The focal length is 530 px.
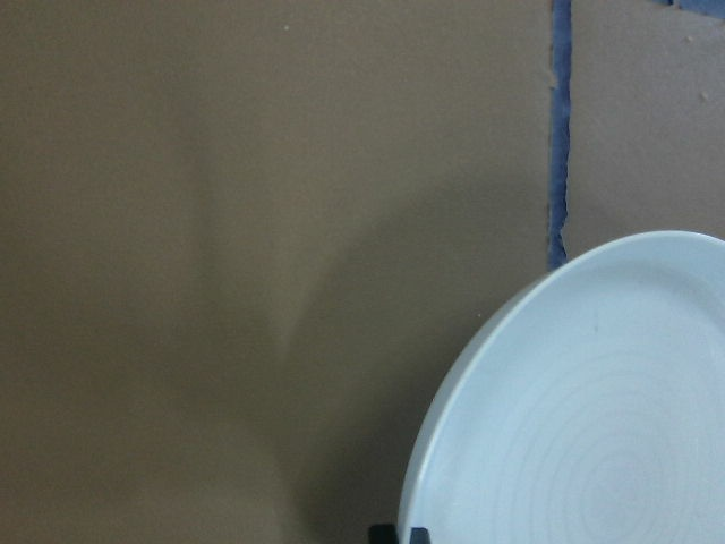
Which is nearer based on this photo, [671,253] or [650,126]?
[671,253]

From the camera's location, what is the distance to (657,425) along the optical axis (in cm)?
20.1

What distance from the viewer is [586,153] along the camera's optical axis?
0.689 ft

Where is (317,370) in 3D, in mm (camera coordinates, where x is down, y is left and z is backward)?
(31, 15, -174)

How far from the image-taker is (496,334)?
0.520 feet

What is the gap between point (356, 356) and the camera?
179mm

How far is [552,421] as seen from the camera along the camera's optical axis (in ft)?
0.60

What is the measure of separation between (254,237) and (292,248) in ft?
0.04

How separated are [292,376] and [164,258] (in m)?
0.05

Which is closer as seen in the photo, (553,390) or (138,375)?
(138,375)

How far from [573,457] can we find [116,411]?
0.504ft

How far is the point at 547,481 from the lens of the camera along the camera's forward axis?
0.607ft

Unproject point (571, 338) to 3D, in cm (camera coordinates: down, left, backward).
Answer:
(2.2, -7.2, -18.2)

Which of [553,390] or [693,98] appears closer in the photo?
[553,390]

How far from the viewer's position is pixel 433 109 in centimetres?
18.5

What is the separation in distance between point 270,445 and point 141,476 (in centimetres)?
3.9

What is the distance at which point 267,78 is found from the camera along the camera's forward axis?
0.16m

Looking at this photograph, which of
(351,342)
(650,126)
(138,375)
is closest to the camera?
(138,375)

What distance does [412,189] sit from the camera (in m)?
0.18

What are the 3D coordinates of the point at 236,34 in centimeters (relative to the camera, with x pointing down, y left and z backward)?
(-7.3, 3.9, -16.0)

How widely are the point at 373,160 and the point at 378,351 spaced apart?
0.214 ft

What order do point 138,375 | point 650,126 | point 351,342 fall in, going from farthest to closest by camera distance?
point 650,126 > point 351,342 > point 138,375

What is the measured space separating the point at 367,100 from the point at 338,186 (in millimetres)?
31
